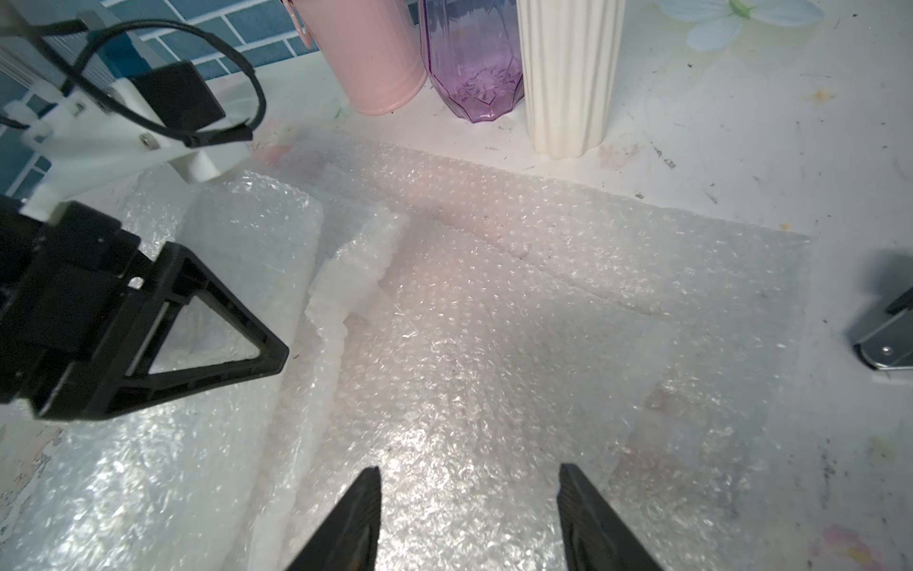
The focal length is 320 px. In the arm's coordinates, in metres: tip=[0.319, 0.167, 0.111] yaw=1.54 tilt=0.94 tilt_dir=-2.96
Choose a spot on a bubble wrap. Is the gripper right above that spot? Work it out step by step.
Bubble wrap: pixel (483, 389)
Going straight down, the gripper lands at: (509, 471)
Gap right in the picture ≈ -0.013 m
Gap up in the picture ≈ 0.042 m
Picture right, in the arm's axes = (cos(yaw), sin(yaw)) = (cos(1.54), sin(1.54)) = (0.031, 1.000)
Picture up, in the arm's axes = (-sin(yaw), cos(yaw)) = (-1.000, 0.031)
Move = gap right × picture right + gap up × picture up = -0.013 × (0.031, 1.000) + 0.042 × (-1.000, 0.031) = (-0.042, -0.012) m
New position = tip + move = (0.319, 0.167) + (-0.042, -0.012) = (0.277, 0.155) m
Length of the move = √((-0.042)² + (-0.012)²) = 0.044 m
Lined up (within 0.02 m)? 0.044 ≥ 0.02, so no
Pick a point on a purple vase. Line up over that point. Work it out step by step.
Purple vase: pixel (471, 30)
Going straight down, the gripper lands at: (509, 471)
Gap right in the picture ≈ -0.002 m
Gap up in the picture ≈ 0.263 m
Picture right, in the arm's axes = (cos(yaw), sin(yaw)) = (cos(1.54), sin(1.54)) = (0.031, 1.000)
Picture up, in the arm's axes = (-sin(yaw), cos(yaw)) = (-1.000, 0.031)
Move = gap right × picture right + gap up × picture up = -0.002 × (0.031, 1.000) + 0.263 × (-1.000, 0.031) = (-0.263, 0.006) m
New position = tip + move = (0.319, 0.167) + (-0.263, 0.006) = (0.056, 0.173) m
Length of the move = √((-0.263)² + 0.006²) = 0.263 m
Lined up before the move (within 0.02 m)? 0.263 ≥ 0.02, so no
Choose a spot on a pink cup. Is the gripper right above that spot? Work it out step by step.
Pink cup: pixel (366, 36)
Going straight down, the gripper lands at: (509, 471)
Gap right in the picture ≈ -0.095 m
Gap up in the picture ≈ 0.307 m
Picture right, in the arm's axes = (cos(yaw), sin(yaw)) = (cos(1.54), sin(1.54)) = (0.031, 1.000)
Picture up, in the arm's axes = (-sin(yaw), cos(yaw)) = (-1.000, 0.031)
Move = gap right × picture right + gap up × picture up = -0.095 × (0.031, 1.000) + 0.307 × (-1.000, 0.031) = (-0.310, -0.085) m
New position = tip + move = (0.319, 0.167) + (-0.310, -0.085) = (0.009, 0.082) m
Length of the move = √((-0.310)² + (-0.085)²) = 0.321 m
Lined up (within 0.02 m)? 0.321 ≥ 0.02, so no
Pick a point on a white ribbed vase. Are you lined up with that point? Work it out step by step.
White ribbed vase: pixel (568, 30)
Going straight down, the gripper lands at: (509, 471)
Gap right in the picture ≈ 0.057 m
Gap up in the picture ≈ 0.199 m
Picture right, in the arm's axes = (cos(yaw), sin(yaw)) = (cos(1.54), sin(1.54)) = (0.031, 1.000)
Picture up, in the arm's axes = (-sin(yaw), cos(yaw)) = (-1.000, 0.031)
Move = gap right × picture right + gap up × picture up = 0.057 × (0.031, 1.000) + 0.199 × (-1.000, 0.031) = (-0.197, 0.063) m
New position = tip + move = (0.319, 0.167) + (-0.197, 0.063) = (0.122, 0.230) m
Length of the move = √((-0.197)² + 0.063²) = 0.207 m
Lined up (within 0.02 m)? 0.207 ≥ 0.02, so no
